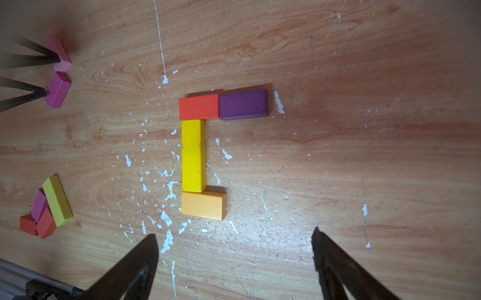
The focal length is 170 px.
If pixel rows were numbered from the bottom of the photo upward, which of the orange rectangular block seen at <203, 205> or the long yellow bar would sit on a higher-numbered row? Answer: The long yellow bar.
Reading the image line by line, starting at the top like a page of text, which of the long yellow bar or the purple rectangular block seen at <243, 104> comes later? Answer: The long yellow bar.
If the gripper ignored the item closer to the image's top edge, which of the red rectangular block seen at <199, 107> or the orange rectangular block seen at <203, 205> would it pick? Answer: The orange rectangular block.
